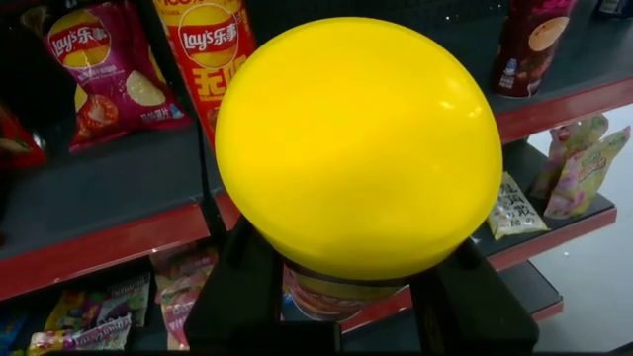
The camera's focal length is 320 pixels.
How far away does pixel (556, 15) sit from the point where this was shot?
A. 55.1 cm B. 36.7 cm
B
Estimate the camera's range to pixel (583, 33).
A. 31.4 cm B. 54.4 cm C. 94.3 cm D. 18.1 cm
B
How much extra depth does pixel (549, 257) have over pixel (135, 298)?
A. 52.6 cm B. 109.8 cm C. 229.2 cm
A
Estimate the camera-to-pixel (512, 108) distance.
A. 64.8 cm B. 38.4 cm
B
